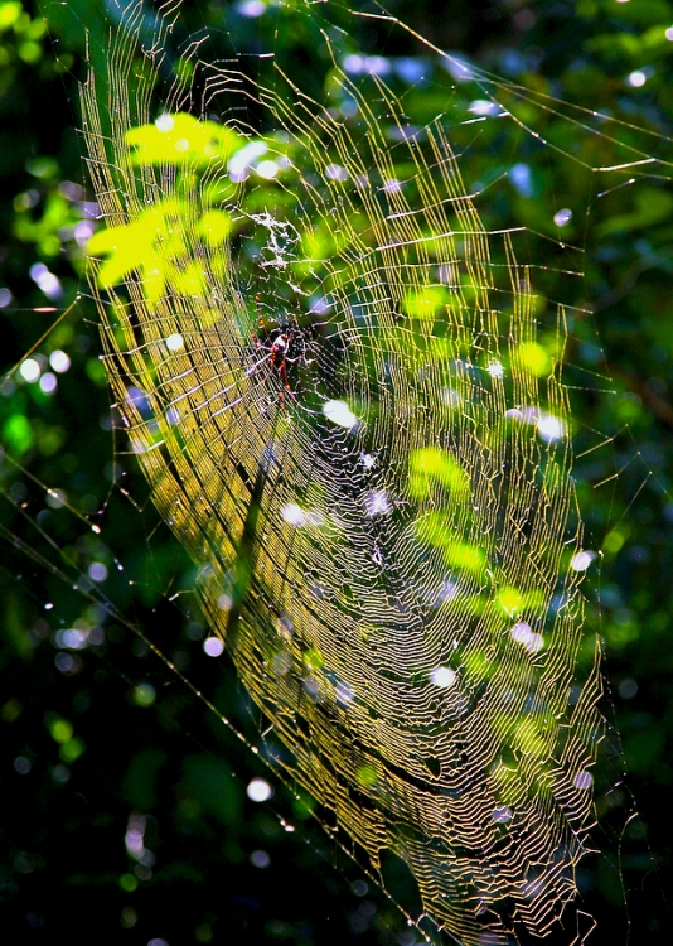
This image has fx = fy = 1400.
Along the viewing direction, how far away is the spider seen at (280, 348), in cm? about 78.8 cm
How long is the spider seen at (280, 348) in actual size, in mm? about 60 mm
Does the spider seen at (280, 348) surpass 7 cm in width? no
